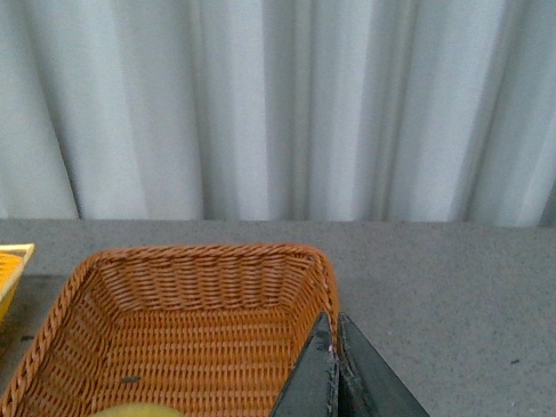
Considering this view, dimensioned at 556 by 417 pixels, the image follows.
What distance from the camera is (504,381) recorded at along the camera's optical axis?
0.401 m

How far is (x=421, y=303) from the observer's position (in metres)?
0.491

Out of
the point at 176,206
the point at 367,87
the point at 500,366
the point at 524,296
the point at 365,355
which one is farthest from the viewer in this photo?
the point at 176,206

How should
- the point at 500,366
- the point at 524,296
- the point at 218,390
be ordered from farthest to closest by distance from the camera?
the point at 524,296 → the point at 500,366 → the point at 218,390

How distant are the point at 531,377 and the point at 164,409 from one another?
1.062 ft

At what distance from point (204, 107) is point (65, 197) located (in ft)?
0.756

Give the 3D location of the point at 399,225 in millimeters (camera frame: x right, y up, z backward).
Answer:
(169, -24, -633)

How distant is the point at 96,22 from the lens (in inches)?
19.59

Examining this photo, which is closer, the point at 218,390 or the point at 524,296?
the point at 218,390

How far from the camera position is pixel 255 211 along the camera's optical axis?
642mm

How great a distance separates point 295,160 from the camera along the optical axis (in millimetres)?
628

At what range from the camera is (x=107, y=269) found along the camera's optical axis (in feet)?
1.475

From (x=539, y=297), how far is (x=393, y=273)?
0.161 metres

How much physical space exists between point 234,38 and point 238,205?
0.225m

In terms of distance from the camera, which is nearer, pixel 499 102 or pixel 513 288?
pixel 513 288

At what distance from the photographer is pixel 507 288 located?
0.511 metres

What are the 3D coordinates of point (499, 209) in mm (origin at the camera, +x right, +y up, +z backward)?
(323, -2, -656)

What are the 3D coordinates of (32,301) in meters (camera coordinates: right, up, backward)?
(-0.269, -0.101, -0.495)

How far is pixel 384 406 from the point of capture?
69 mm

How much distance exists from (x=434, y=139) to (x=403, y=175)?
69 millimetres

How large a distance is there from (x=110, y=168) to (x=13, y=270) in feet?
0.654

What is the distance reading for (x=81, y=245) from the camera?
58.9 centimetres

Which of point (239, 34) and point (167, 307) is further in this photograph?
point (239, 34)
